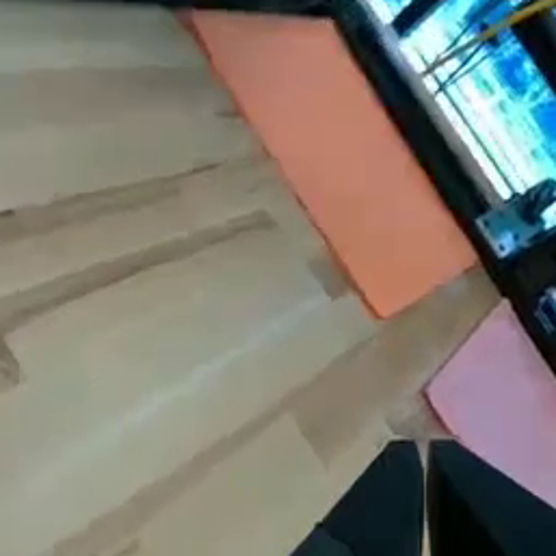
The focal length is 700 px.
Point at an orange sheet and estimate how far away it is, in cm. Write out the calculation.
Location: (295, 81)
Edge pixels: (254, 16), (429, 291)
Span in pixels = sqrt((429 - 254)^2 + (291 - 16)^2) = 326 px
Physical span ≈ 30.6 cm
Distance from the camera = focal length * physical span / span in pixels = 700 * 30.6 / 326 = 65.7 cm
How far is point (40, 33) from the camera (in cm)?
45.4
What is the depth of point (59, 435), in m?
0.339
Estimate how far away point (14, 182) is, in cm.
38.7
